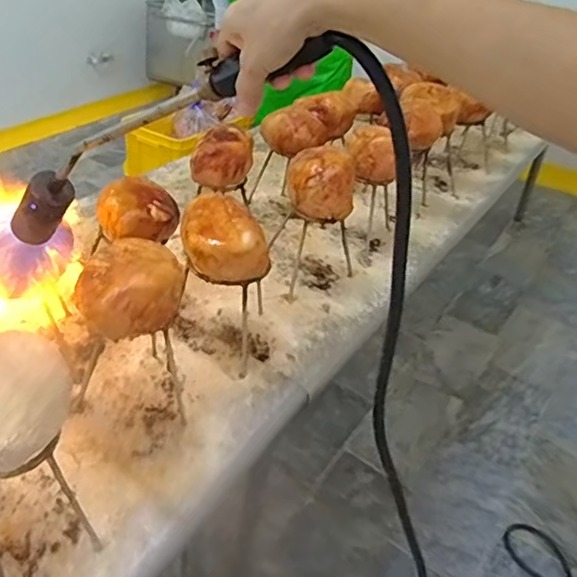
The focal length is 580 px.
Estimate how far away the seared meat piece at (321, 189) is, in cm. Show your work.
Opposite edges: (322, 145), (322, 223)
Real size ≈ 12.8 cm
Apparent size = 223 - 145 = 78 px
Distance = focal length * real size / apparent size = 580 * 12.8 / 78 = 95.2 cm
